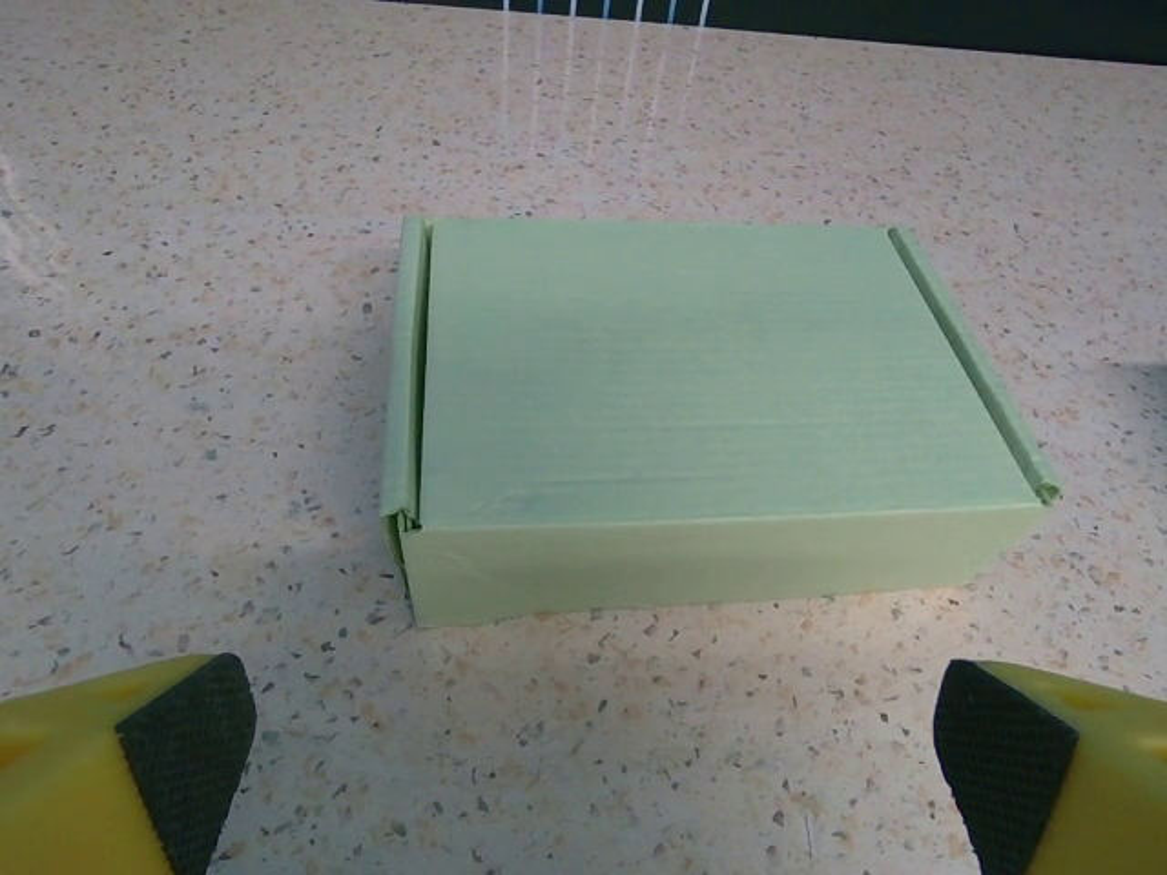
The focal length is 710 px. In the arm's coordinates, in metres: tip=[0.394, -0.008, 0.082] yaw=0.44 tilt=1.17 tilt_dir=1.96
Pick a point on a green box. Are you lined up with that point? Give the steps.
Green box: pixel (646, 414)
Going straight down, the gripper lands at: (556, 818)
Gap right in the picture ≈ 0.015 m
Gap up in the picture ≈ 0.076 m
Picture right, in the arm's axes = (cos(yaw), sin(yaw)) = (cos(0.44), sin(0.44)) = (0.905, 0.426)
Picture up, in the arm's axes = (-sin(yaw), cos(yaw)) = (-0.426, 0.905)
Move = gap right × picture right + gap up × picture up = 0.015 × (0.905, 0.426) + 0.076 × (-0.426, 0.905) = (-0.019, 0.075) m
New position = tip + move = (0.394, -0.008) + (-0.019, 0.075) = (0.375, 0.067) m
Distance to move = √((-0.019)² + 0.075²) = 0.077 m
Lined up (within 0.02 m)? 0.077 ≥ 0.02, so no
